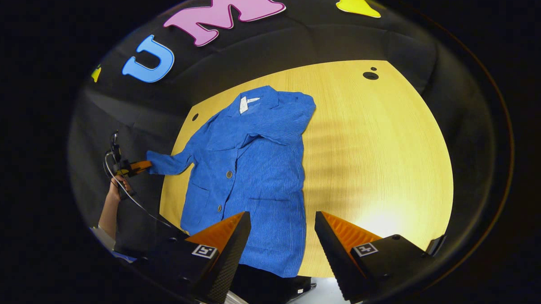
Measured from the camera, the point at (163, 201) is 58.6 cm away.
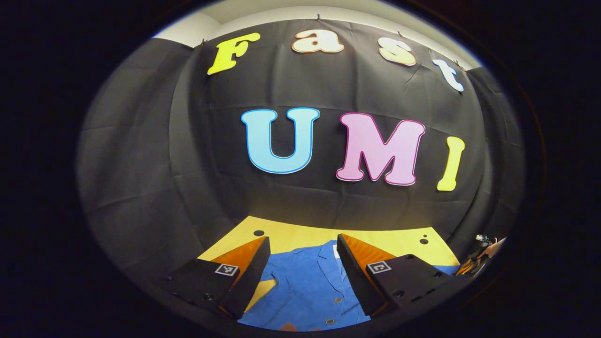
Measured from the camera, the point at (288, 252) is 54.0 cm away.
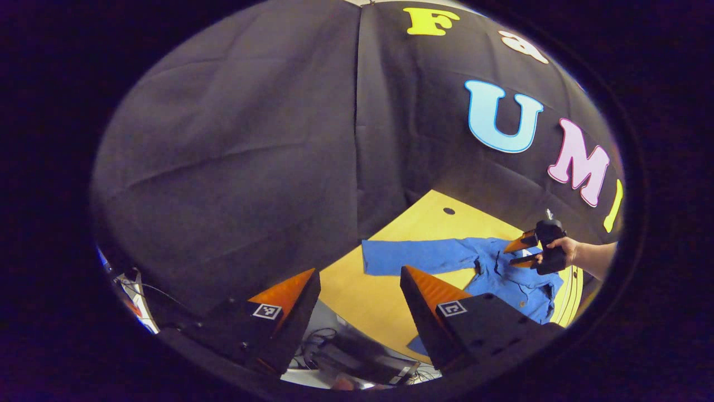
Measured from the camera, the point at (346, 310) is 32.2 cm away.
